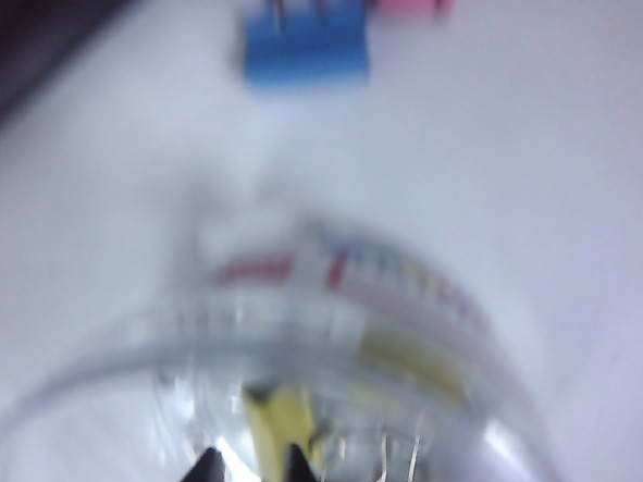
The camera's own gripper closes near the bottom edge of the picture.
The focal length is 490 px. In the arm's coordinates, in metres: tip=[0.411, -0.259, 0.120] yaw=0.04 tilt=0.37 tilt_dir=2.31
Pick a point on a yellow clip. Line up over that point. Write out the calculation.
Yellow clip: at (273, 420)
Going straight down, the gripper lands at: (299, 383)
Gap right in the image ≈ -0.006 m
Gap up in the image ≈ -0.011 m
Image right, in the arm's axes = (cos(yaw), sin(yaw)) = (cos(0.04), sin(0.04)) = (0.999, 0.040)
Image up, in the arm's axes = (-sin(yaw), cos(yaw)) = (-0.040, 0.999)
Move = gap right × image right + gap up × image up = -0.006 × (0.999, 0.040) + (-0.011) × (-0.040, 0.999) = (-0.006, -0.011) m
Goal = tip + move = (0.411, -0.259) + (-0.006, -0.011) = (0.405, -0.270) m
Distance to move = √((-0.006)² + (-0.011)²) = 0.013 m
Lined up before the move (within 0.02 m)? 0.013 < 0.02, so yes
